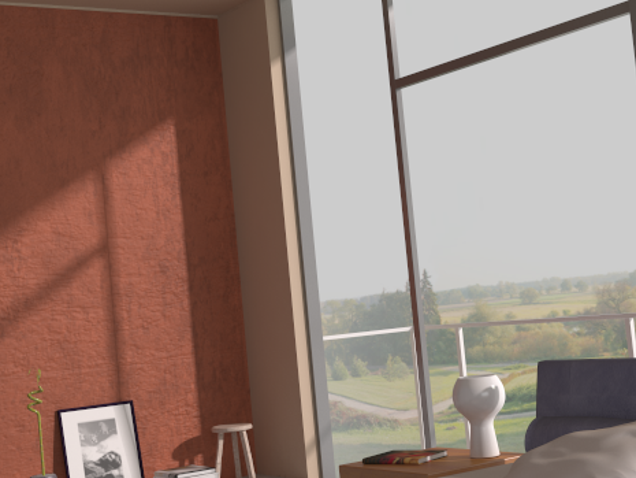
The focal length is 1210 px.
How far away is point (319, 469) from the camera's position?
7117 millimetres

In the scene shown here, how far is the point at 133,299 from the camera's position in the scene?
23.6 feet

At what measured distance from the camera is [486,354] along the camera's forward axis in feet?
77.9

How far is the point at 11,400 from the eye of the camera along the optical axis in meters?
6.74

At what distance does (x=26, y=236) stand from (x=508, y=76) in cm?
1818

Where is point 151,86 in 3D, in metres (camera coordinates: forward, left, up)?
(7.40, 1.02, 0.93)

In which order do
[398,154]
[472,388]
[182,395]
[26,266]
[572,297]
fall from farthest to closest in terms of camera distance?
[572,297]
[182,395]
[26,266]
[398,154]
[472,388]

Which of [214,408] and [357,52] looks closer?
[214,408]

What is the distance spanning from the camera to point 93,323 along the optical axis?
278 inches

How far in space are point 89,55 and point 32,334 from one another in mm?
1683

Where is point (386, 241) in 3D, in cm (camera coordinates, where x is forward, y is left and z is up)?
(2402, -136, -5)

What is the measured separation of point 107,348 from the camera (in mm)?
7082

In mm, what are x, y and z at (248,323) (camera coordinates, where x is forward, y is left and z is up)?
(7559, 433, -526)

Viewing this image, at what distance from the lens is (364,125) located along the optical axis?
24173 millimetres

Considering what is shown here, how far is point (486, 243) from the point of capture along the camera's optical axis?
2382 cm

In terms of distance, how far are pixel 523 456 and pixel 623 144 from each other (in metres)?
20.3

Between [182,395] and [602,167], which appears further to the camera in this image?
[602,167]

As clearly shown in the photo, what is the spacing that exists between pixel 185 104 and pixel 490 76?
17153 mm

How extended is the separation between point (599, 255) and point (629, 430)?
2013 centimetres

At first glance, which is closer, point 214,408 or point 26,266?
point 26,266

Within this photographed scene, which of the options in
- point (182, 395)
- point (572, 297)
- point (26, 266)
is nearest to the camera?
point (26, 266)

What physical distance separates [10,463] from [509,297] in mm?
17871

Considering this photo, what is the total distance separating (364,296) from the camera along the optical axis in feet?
78.8
